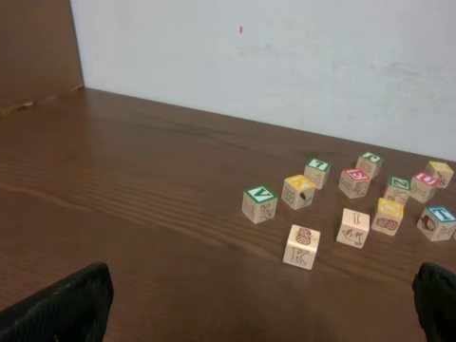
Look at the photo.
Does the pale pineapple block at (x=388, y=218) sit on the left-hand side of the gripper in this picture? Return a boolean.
False
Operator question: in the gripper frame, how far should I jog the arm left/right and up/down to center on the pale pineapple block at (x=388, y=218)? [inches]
Right 6.0 inches and down 5.5 inches
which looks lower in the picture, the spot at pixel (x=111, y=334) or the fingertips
The spot at pixel (x=111, y=334)
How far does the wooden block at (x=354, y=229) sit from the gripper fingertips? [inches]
10.5 inches
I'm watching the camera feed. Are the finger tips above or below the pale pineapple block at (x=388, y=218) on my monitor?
Below
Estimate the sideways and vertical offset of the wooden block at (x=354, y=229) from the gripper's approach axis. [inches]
Right 4.1 inches and down 5.3 inches
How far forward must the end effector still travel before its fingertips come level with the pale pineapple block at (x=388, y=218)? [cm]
23.4 centimetres
